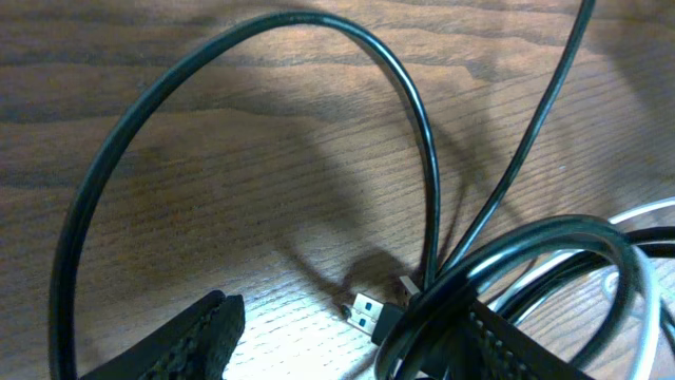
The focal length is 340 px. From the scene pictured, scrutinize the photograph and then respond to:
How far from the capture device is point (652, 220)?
0.732 feet

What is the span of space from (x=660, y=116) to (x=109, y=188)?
31.5cm

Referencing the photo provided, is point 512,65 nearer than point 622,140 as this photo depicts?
Yes

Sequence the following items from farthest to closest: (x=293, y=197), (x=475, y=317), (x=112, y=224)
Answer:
(x=293, y=197)
(x=112, y=224)
(x=475, y=317)

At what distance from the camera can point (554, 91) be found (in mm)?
182

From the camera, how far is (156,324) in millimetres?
109

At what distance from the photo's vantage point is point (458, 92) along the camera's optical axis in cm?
15.9

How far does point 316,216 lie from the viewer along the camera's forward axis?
131mm

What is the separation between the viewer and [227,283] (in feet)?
0.387

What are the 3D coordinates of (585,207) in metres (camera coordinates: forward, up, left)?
(0.196, -0.010, -0.142)

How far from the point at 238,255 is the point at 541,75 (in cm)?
17.8

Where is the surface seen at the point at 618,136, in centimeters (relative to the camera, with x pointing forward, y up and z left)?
(20.9, 3.3, -17.2)

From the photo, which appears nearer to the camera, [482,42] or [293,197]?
[293,197]

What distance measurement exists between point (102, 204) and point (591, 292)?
24.4 cm

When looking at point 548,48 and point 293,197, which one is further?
point 548,48

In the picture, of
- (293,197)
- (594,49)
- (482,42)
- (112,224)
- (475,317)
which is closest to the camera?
(475,317)

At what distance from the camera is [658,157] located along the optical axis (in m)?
0.227

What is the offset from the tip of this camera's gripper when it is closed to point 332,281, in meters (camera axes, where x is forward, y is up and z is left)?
(0.038, -0.002, 0.002)

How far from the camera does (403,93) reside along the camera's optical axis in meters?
0.147

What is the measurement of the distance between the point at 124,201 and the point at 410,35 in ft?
0.421

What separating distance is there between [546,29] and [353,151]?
137 mm

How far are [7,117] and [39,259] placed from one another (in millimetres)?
41

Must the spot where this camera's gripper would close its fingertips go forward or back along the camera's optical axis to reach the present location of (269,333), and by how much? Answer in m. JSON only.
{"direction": "forward", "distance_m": 0.028}

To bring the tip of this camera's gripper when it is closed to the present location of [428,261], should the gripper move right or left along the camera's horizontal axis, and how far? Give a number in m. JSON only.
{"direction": "right", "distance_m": 0.039}

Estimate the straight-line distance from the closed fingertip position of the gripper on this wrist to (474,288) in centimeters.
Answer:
3.7

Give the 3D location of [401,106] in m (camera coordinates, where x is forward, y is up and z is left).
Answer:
(0.147, 0.036, -0.026)

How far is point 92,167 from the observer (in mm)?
102
